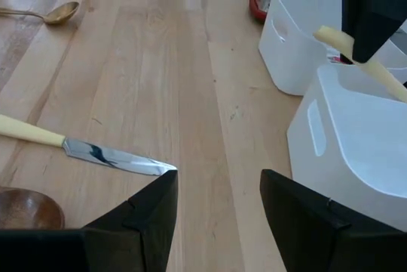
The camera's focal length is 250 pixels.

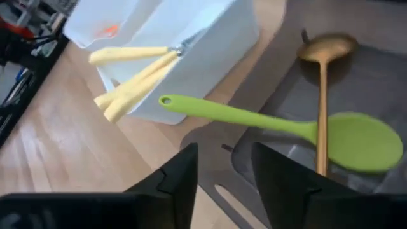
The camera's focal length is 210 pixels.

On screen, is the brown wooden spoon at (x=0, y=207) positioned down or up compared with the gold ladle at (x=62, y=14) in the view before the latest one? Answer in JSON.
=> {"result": "down"}
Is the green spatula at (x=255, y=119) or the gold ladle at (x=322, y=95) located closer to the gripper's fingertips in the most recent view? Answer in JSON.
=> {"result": "green spatula"}
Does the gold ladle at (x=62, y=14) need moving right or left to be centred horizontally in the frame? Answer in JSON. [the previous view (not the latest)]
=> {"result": "right"}
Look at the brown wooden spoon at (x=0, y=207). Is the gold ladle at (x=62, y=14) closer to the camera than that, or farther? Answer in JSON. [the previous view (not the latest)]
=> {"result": "farther"}
